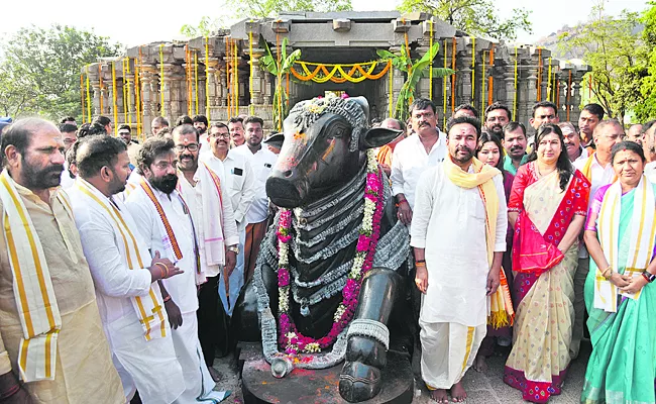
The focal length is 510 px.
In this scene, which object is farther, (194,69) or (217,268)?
(194,69)

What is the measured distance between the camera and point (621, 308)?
10.8 ft

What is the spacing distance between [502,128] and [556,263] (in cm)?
188

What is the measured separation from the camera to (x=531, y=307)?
357cm

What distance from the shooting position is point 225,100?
15.9 metres

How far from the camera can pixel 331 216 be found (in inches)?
131

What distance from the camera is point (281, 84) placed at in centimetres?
1370

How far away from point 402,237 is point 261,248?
103cm

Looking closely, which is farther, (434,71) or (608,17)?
(608,17)

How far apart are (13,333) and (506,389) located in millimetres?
3017

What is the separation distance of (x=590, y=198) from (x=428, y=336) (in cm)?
158

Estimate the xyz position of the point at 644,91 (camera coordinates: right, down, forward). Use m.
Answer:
(10.15, -3.55, 16.47)

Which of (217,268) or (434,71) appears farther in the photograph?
(434,71)

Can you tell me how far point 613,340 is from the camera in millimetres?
3322

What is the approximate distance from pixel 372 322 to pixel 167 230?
4.48 ft

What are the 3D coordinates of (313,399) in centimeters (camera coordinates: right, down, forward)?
(-8, 104, 271)

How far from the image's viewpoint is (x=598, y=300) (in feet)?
11.1

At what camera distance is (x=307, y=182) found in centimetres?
309

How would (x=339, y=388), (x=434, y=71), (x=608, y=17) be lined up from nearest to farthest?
(x=339, y=388)
(x=434, y=71)
(x=608, y=17)

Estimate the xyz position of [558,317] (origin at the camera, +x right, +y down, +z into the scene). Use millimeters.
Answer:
(1594, 799, 3549)

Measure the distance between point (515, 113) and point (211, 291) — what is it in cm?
1552

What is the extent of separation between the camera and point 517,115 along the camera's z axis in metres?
17.4

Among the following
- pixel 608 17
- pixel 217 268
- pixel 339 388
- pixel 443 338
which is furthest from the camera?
pixel 608 17
